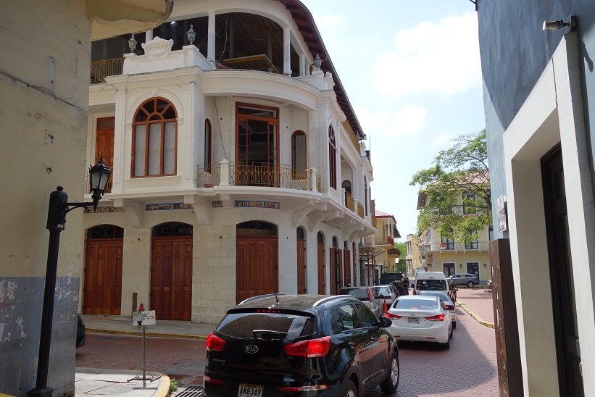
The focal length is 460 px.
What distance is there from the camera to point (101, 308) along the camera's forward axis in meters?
18.4

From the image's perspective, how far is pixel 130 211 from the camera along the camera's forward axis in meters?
17.5

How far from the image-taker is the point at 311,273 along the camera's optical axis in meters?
19.6

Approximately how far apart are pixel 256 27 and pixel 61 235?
1593 centimetres

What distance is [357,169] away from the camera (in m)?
30.0

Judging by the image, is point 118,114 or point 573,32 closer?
point 573,32

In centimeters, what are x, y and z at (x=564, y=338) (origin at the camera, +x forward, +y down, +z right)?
(426, 131, 249)

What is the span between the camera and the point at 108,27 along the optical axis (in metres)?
8.25

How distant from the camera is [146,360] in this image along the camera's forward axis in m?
11.0

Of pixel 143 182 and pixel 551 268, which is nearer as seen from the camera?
pixel 551 268

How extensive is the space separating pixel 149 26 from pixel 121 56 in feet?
45.4

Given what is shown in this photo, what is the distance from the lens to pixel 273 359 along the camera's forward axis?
5.40 meters

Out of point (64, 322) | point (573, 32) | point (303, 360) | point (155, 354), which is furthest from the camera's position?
point (155, 354)

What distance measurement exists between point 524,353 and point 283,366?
2.57 metres

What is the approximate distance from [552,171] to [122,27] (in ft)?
24.2

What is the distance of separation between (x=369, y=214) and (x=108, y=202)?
1962cm

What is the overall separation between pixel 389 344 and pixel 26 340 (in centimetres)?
553

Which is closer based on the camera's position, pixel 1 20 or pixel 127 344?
pixel 1 20

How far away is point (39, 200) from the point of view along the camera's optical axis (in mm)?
6344

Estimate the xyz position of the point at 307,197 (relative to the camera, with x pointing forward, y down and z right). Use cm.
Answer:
(1731, -4, 38)

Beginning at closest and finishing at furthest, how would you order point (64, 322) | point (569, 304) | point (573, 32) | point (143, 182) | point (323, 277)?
point (573, 32)
point (569, 304)
point (64, 322)
point (143, 182)
point (323, 277)

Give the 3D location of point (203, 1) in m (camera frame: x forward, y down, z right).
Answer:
(18.14, -7.83, -3.73)

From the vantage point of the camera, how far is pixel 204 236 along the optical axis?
17266 millimetres
